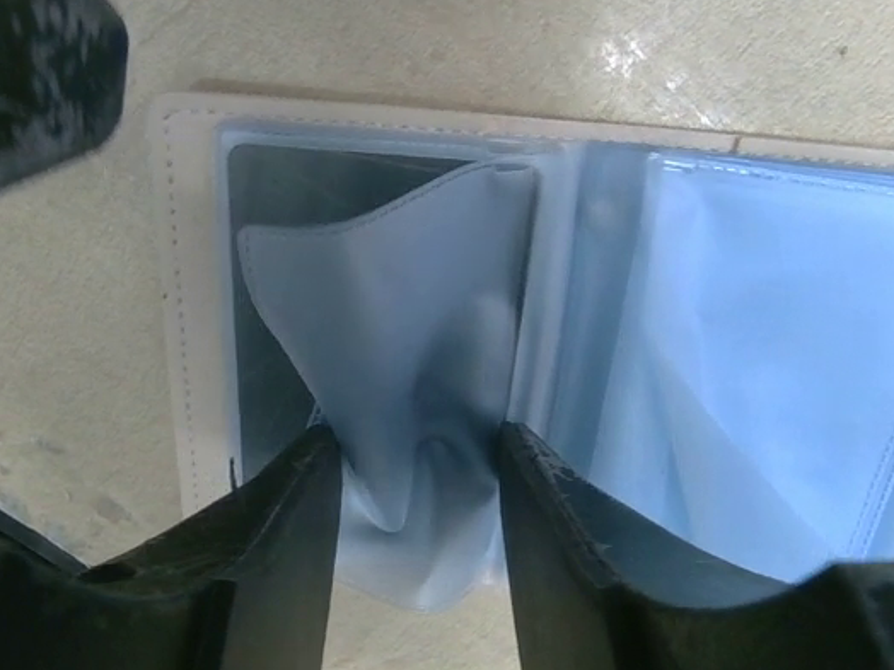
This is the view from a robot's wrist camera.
**find the forward offset of the cream card holder at pixel (734,306) from the fingertips along the tool axis**
I'd say 1.2 centimetres.

**With a tolerance of 4.2 centimetres, is the gripper pointed at the cream card holder at pixel (734,306)? (Y/N)**
N

